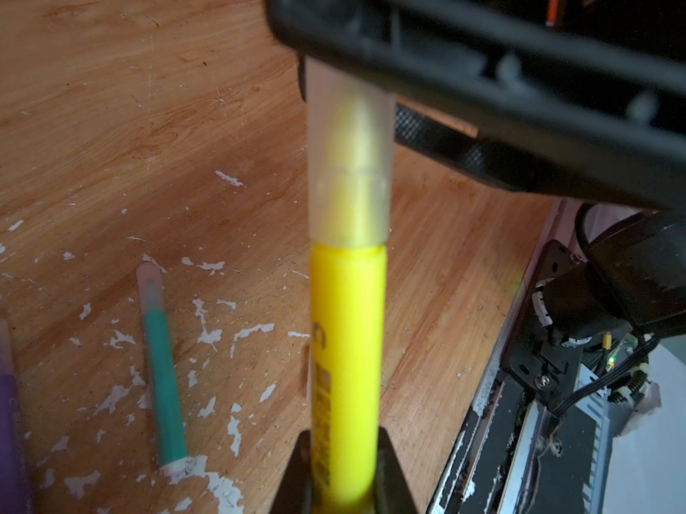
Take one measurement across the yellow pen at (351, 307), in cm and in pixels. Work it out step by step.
Actual span ≈ 1.3 cm
Edge pixels: (311, 308), (383, 307)
Span in the image = √((383 - 311)² + (308 - 307)²) = 72 px
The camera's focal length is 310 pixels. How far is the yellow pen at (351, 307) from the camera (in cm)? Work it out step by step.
Distance from the camera = focal length · actual span / span in the image = 310 · 1.3 / 72 = 5.6 cm
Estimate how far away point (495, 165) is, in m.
0.103
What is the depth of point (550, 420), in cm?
28.7
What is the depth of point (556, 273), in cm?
36.6
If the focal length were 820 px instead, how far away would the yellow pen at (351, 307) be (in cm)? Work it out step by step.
Distance from the camera = focal length · actual span / span in the image = 820 · 1.3 / 72 = 14.8 cm
